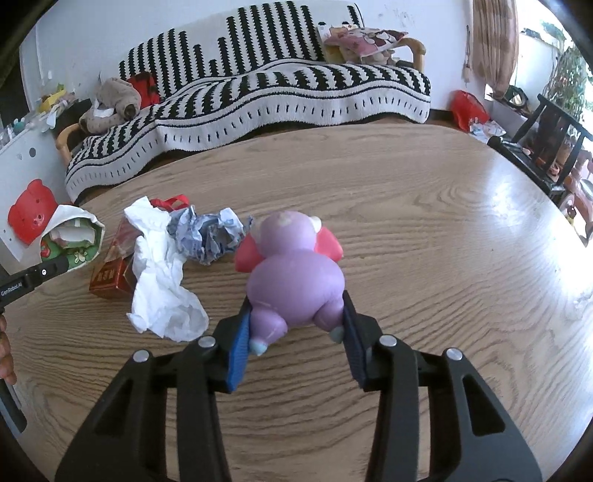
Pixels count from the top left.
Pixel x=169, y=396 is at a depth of 10 centimetres.
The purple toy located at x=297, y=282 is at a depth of 10 centimetres.
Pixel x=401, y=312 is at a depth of 13 centimetres.
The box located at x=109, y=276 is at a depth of 14 centimetres.
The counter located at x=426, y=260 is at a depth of 15 centimetres.
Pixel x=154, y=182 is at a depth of 28 centimetres.
